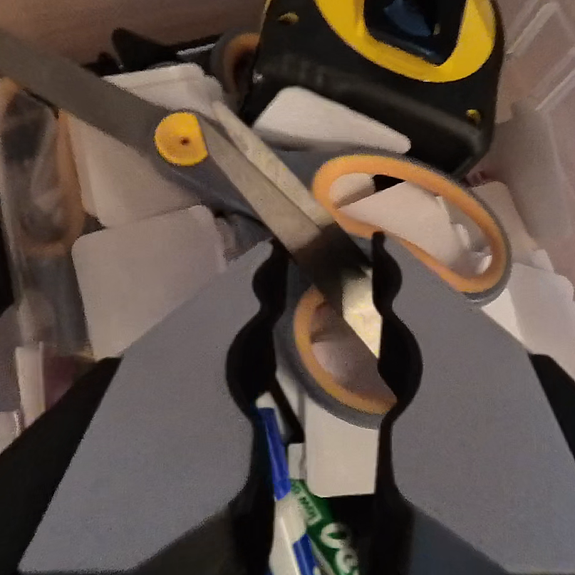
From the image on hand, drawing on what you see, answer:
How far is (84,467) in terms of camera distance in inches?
3.08

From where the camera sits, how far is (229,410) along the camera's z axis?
0.281 feet

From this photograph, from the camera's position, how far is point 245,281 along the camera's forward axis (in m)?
0.115

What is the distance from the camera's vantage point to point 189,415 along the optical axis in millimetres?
85

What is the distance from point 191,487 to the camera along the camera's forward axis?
0.074 metres

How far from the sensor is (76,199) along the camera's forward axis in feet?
0.616
